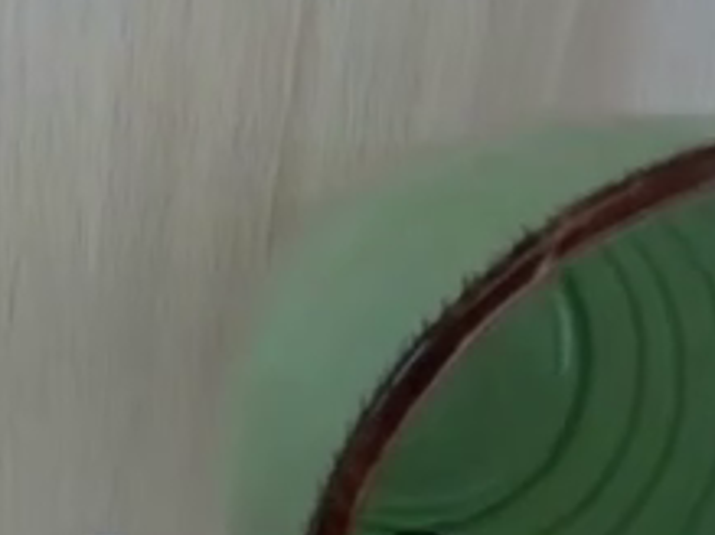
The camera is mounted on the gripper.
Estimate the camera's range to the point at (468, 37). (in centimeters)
Roughly 19.3 centimetres
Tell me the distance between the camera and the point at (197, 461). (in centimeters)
Roughly 19.1 centimetres
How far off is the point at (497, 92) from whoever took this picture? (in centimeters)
Roughly 19.6 centimetres
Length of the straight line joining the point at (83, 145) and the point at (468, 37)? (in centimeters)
Roughly 6.8 centimetres
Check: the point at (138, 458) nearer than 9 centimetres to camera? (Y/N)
N
